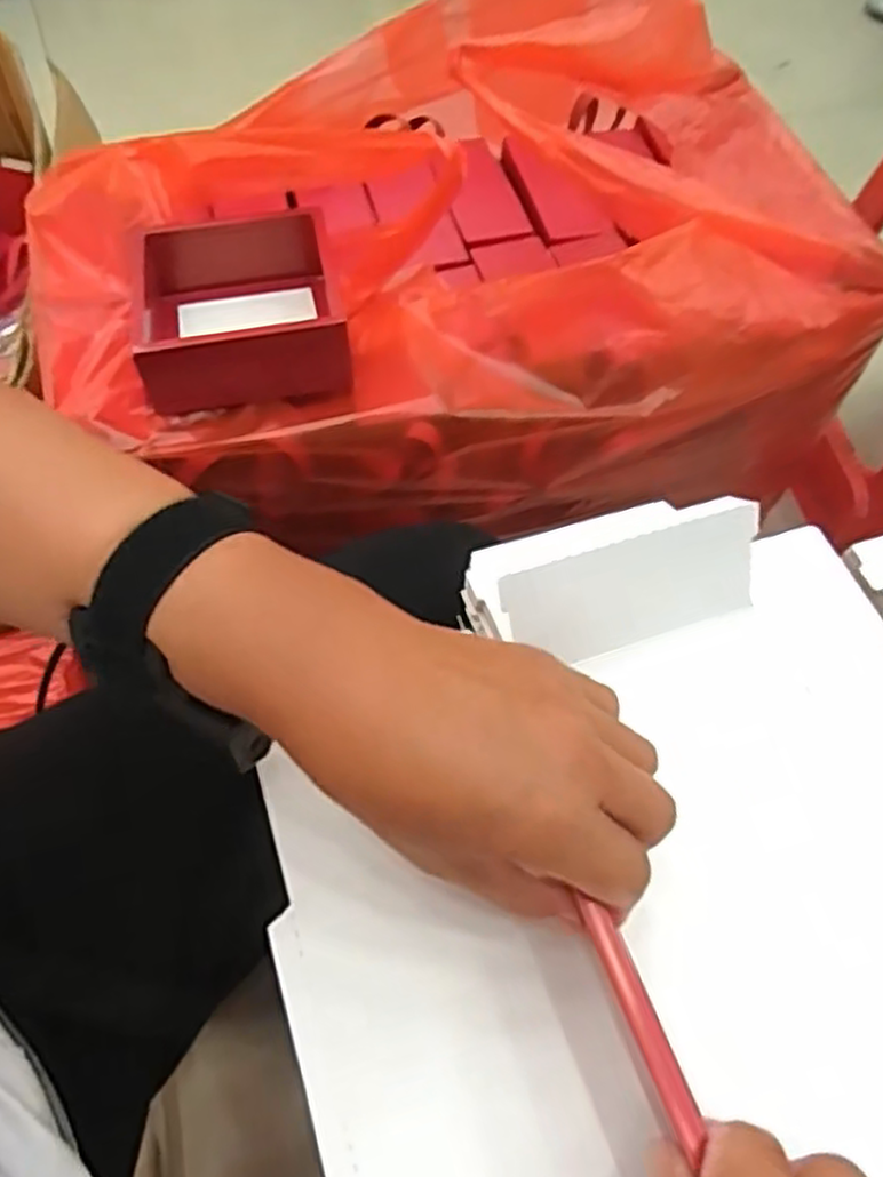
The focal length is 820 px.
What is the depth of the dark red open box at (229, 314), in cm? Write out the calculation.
Edge pixels: (133, 355), (351, 355)
Real size ≈ 14.8 cm
Size in pixels = 351 - 133 = 218 px
Depth = focal length × real size / size in pixels = 820 × 14.8 / 218 = 55.7 cm
